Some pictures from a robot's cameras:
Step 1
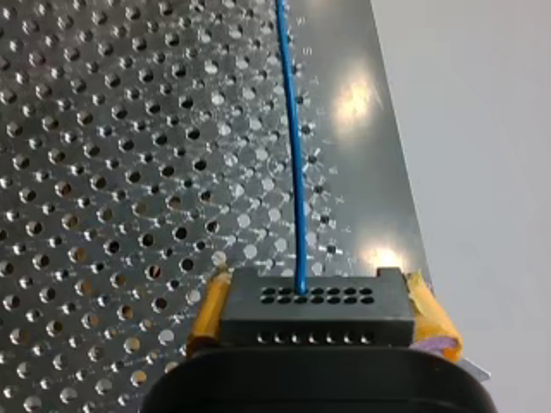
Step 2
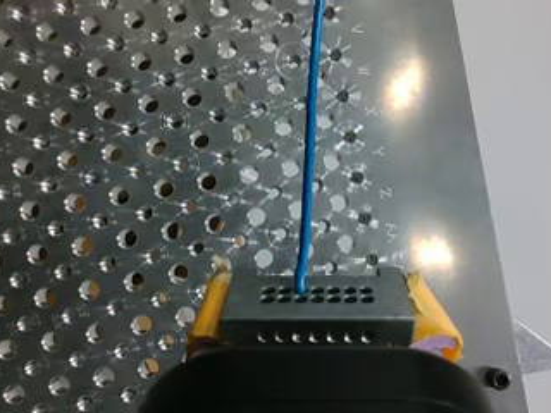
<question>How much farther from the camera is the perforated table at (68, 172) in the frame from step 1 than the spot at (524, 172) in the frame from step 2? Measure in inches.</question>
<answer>2.3 in</answer>
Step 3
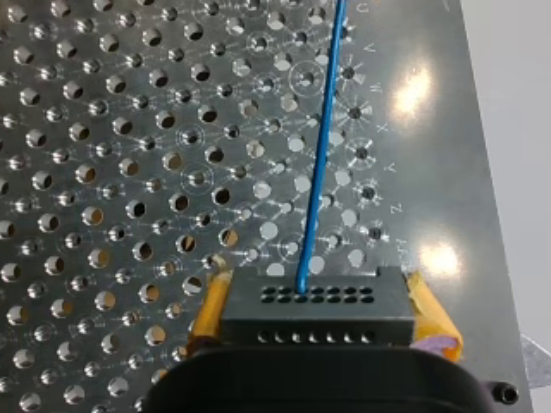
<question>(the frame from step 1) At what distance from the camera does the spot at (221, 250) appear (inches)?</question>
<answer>12.7 in</answer>
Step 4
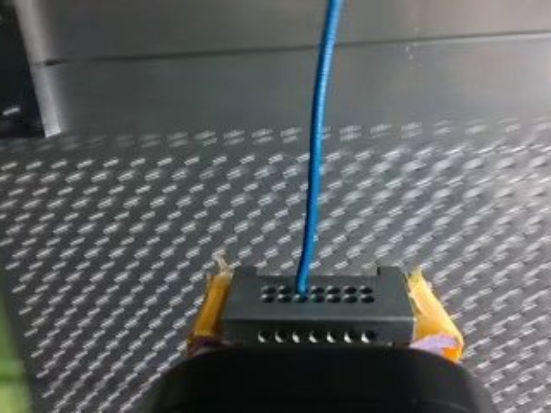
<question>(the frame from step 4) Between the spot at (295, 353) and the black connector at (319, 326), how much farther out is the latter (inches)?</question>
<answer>1.0 in</answer>
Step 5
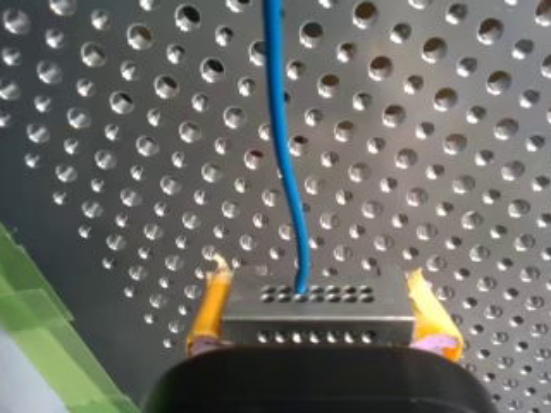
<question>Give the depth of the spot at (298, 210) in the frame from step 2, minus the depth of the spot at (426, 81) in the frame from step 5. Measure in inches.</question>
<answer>1.9 in</answer>
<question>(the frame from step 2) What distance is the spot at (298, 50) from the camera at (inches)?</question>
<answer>9.8 in</answer>
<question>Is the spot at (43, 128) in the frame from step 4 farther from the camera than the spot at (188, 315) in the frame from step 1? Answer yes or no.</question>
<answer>Yes</answer>
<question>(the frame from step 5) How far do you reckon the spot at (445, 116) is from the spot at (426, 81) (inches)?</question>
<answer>0.7 in</answer>
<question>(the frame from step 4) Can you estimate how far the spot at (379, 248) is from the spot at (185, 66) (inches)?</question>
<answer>7.1 in</answer>
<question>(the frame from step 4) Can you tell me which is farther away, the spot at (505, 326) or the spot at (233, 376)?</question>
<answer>The spot at (505, 326)</answer>
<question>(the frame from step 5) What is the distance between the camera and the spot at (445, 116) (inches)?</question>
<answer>8.0 in</answer>
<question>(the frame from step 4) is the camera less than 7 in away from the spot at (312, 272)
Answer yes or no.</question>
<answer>No</answer>
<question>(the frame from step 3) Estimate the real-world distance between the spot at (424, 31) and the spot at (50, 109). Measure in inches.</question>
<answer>7.2 in</answer>
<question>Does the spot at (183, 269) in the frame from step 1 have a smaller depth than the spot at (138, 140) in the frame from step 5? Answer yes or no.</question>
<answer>No</answer>
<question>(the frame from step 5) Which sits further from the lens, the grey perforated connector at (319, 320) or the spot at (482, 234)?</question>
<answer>The spot at (482, 234)</answer>
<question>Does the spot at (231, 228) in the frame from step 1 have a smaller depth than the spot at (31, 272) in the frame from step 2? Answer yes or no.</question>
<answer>No</answer>
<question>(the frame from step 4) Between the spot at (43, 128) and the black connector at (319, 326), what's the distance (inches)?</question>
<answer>12.9 in</answer>
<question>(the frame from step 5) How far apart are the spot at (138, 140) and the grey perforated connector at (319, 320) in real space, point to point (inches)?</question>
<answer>5.5 in</answer>
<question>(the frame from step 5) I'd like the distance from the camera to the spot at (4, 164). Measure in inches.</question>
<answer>9.1 in</answer>
